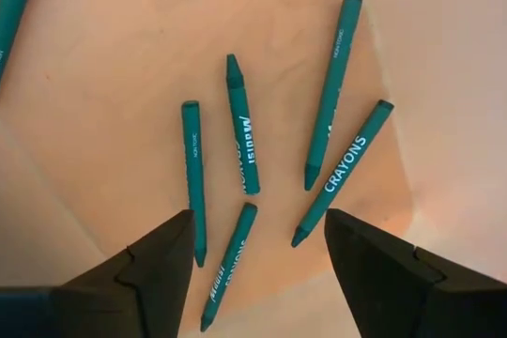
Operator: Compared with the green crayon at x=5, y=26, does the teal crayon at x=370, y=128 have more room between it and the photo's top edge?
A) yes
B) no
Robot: A
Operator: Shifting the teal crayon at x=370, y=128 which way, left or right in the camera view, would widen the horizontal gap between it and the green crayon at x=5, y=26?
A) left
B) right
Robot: B
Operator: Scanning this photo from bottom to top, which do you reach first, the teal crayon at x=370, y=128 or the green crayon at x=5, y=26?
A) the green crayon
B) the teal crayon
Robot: B
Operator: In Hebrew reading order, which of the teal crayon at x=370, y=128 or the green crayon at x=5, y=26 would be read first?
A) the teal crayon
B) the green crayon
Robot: A
